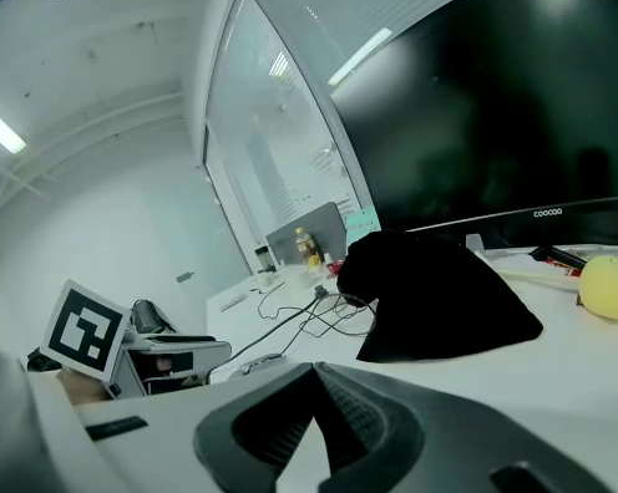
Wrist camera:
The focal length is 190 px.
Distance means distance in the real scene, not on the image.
Operator: Estimate the distance that separates the spot at column 196, row 247 and the spot at column 349, row 391. Roughly is fine.
Robot: About 270 centimeters
Operator: Report the depth value at the spot at column 350, row 208. Roughly is fine.
Robot: About 66 centimeters
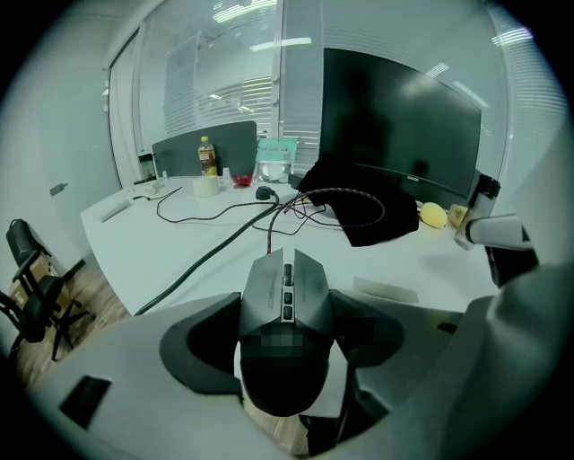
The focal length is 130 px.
Operator: Estimate the distance that separates the spot at column 294, row 228 and the spot at column 233, row 202. Roughly is fine.
Robot: About 21 centimeters
Operator: Report the depth value at the spot at column 233, row 202. Roughly is fine.
Robot: About 36 centimeters
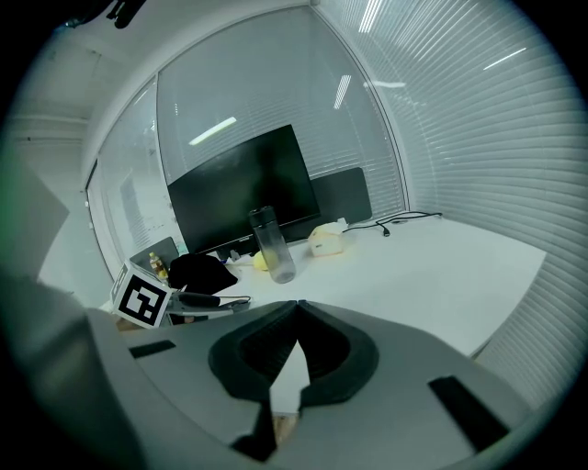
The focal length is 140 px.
Operator: Estimate the distance that separates the spot at column 262, row 326 and the spot at column 255, row 129. Roughly is fine.
Robot: About 76 centimeters
Operator: Report the depth value at the spot at column 329, row 310. Roughly is fine.
Robot: About 8 centimeters
